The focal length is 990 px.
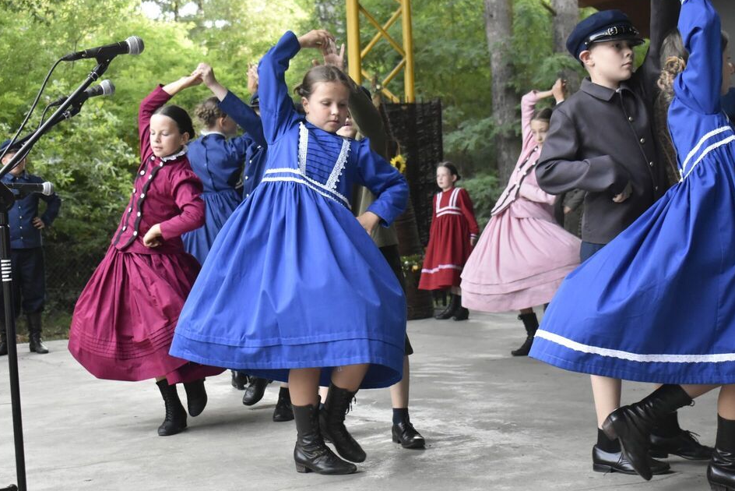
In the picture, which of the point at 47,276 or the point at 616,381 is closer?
the point at 616,381

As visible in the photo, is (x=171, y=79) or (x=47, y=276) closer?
(x=47, y=276)

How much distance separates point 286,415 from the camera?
5007 mm

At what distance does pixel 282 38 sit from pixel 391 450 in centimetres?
181

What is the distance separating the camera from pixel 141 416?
536 centimetres

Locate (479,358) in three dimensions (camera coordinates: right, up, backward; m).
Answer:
(0.81, -0.82, -7.15)

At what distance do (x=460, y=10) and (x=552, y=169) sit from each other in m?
19.1

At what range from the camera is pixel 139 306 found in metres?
4.74

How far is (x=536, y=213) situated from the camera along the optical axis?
7.10 meters

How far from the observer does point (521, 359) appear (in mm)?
7014

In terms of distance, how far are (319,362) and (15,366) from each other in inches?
40.7

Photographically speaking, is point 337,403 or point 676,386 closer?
point 676,386

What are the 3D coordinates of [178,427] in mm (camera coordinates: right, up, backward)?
(-923, -889, -4837)

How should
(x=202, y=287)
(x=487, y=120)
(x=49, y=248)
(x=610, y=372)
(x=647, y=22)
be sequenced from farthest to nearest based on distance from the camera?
1. (x=487, y=120)
2. (x=49, y=248)
3. (x=647, y=22)
4. (x=202, y=287)
5. (x=610, y=372)

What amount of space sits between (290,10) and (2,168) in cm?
2863

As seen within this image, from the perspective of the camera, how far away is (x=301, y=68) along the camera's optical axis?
23264 mm

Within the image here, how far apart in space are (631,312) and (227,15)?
29.4 m

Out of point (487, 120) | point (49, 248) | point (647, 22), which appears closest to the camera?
point (647, 22)

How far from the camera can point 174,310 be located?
4.72 meters

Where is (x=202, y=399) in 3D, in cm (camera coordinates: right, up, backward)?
(-83, -78, -500)

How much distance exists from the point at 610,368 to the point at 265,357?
1.20 m

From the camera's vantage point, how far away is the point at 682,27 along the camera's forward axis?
3.33 meters

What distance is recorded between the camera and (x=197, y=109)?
6213 millimetres
